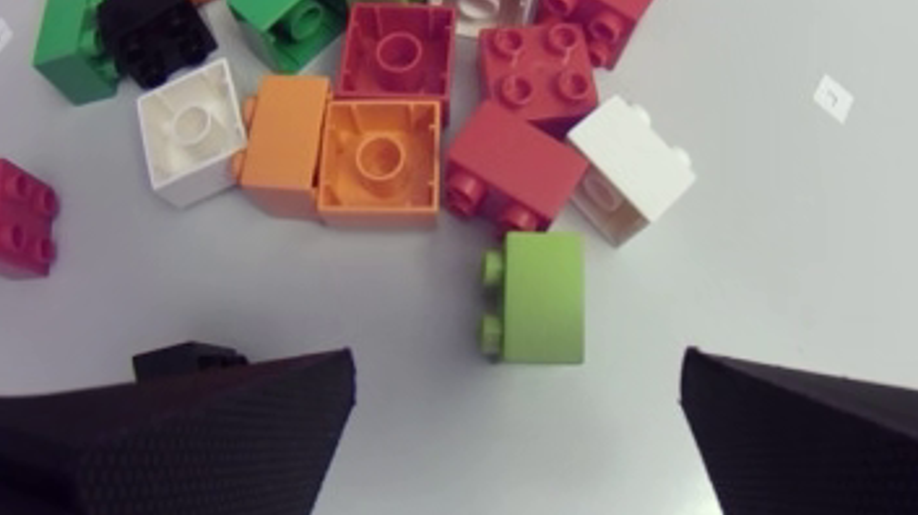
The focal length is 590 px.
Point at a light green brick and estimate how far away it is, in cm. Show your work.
Location: (534, 271)
Endpoints: (533, 235), (533, 362)
Size in pixels = 362 - 235 = 127 px
Physical size ≈ 3.0 cm
Depth = focal length · physical size / size in pixels = 590 · 3.0 / 127 = 13.9 cm
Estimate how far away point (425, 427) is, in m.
0.156
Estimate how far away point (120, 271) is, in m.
0.154
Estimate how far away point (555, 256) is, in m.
0.141
